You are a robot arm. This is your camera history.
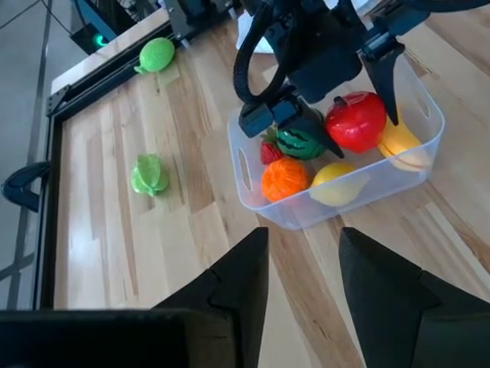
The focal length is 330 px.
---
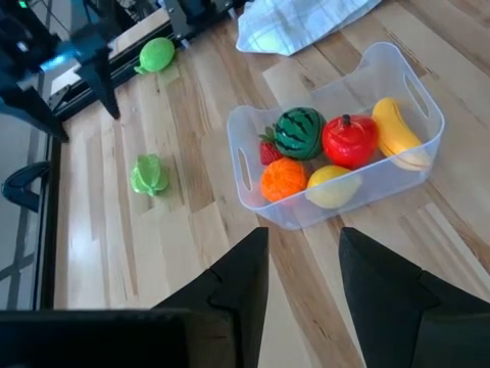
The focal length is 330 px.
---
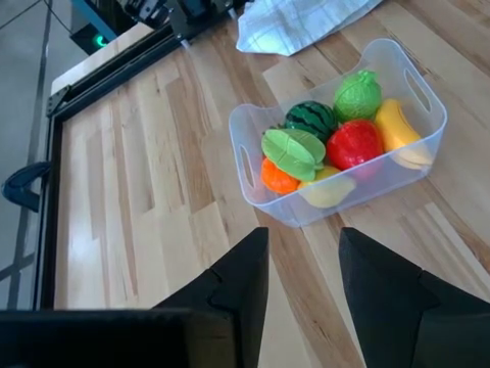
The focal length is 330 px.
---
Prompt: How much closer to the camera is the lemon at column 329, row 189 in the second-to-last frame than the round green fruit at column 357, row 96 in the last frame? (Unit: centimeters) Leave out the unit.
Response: 4.6

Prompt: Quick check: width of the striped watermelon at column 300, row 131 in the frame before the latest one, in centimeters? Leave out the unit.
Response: 4.8

